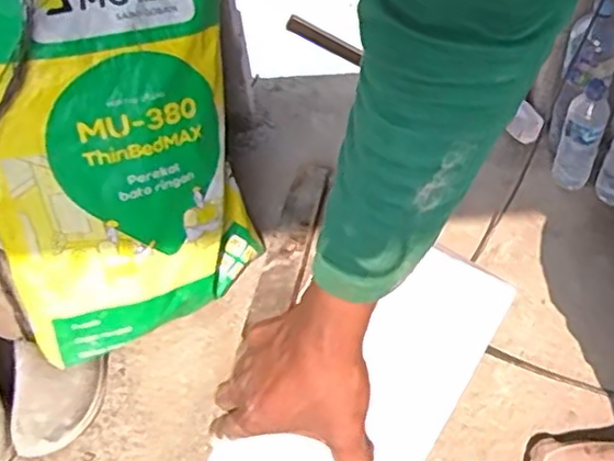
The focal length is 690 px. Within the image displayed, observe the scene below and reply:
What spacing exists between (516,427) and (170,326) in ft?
1.772

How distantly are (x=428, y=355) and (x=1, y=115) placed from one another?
57.8cm

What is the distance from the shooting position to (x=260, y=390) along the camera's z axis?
0.524 metres

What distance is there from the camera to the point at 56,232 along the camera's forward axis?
966 mm

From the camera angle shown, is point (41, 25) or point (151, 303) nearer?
point (41, 25)

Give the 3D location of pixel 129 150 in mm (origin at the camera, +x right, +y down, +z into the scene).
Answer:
(-222, -105, 952)

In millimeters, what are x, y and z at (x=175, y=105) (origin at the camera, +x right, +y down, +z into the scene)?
(-167, -167, 960)

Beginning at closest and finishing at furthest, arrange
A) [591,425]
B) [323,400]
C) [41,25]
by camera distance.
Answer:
[323,400] < [41,25] < [591,425]

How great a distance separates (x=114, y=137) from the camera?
0.939 metres

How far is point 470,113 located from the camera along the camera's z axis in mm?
398

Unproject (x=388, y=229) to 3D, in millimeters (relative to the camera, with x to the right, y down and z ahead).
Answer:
(53, -1, 439)

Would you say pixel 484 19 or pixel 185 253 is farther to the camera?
pixel 185 253

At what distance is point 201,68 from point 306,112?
0.460m

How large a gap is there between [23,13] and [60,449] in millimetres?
563

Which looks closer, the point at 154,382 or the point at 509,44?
the point at 509,44

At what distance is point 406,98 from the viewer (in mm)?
397

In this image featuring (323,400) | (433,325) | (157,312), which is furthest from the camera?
(157,312)

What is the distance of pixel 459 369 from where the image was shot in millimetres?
686

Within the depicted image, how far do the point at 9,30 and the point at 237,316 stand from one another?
0.497 metres

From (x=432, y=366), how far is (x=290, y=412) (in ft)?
0.726

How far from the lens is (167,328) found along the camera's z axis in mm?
1120

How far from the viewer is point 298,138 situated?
1383 mm

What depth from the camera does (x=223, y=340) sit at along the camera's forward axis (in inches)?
42.93
